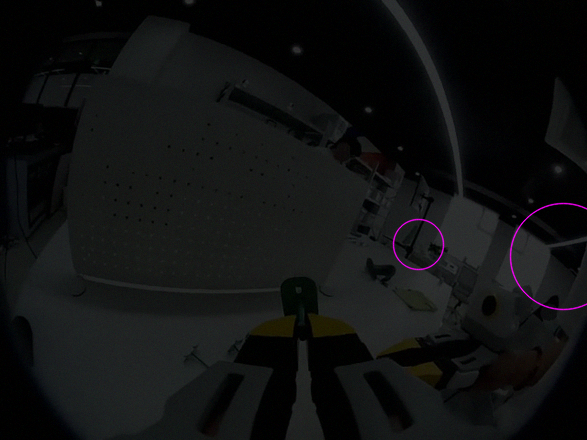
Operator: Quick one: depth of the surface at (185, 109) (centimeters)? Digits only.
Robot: 22.3
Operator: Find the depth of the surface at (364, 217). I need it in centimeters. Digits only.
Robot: 419.5
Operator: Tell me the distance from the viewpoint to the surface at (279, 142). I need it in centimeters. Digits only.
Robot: 34.4
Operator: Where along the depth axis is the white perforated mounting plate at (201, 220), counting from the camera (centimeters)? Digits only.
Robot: 32.1
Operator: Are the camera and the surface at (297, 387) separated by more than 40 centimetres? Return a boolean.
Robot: false
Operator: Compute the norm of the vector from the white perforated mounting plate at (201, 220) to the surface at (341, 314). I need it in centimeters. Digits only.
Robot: 44.0
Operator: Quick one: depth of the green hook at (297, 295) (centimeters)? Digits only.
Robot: 12.6
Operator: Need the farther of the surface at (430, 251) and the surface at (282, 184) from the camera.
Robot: surface at (430, 251)
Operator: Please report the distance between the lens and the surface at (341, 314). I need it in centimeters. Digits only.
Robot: 50.5
